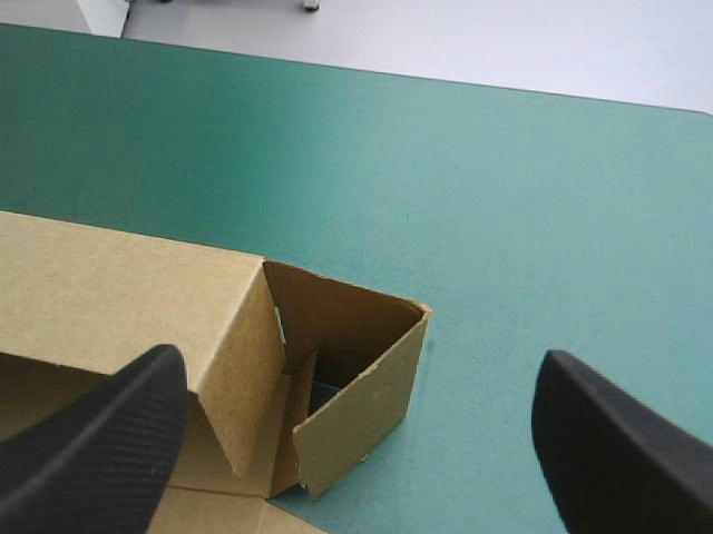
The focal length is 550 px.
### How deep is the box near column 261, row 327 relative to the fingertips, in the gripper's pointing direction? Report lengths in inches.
8.3 in

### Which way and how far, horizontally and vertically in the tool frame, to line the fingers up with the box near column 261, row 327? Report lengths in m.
left 0.063 m and down 0.106 m

